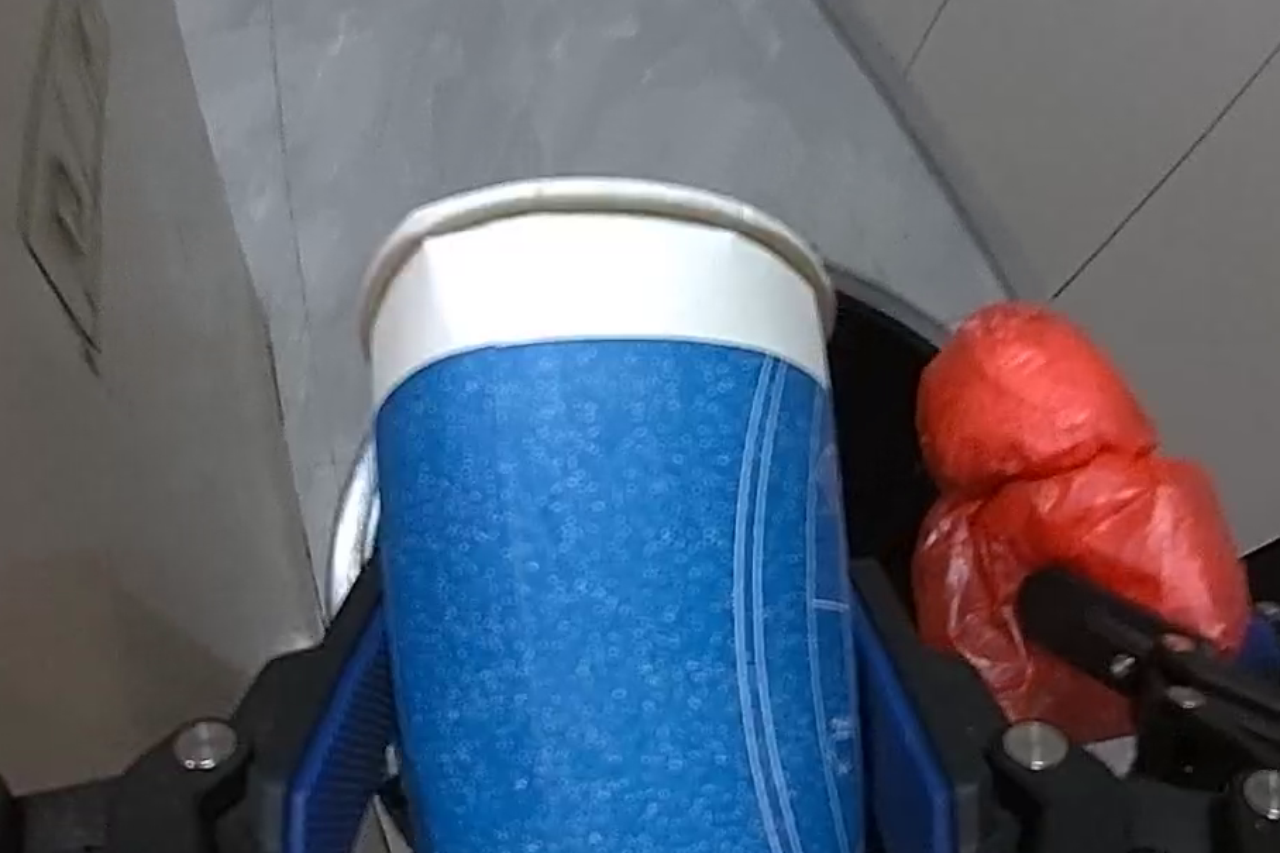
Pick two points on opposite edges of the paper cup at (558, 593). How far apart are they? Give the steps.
Physical size ≈ 5.4 cm
Edges: (386, 604), (846, 577)
Size in pixels = sqrt((846 - 386)^2 + (604 - 577)^2) = 461 px
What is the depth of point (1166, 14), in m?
0.797
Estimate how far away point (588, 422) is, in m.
0.092
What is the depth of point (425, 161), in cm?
115.9
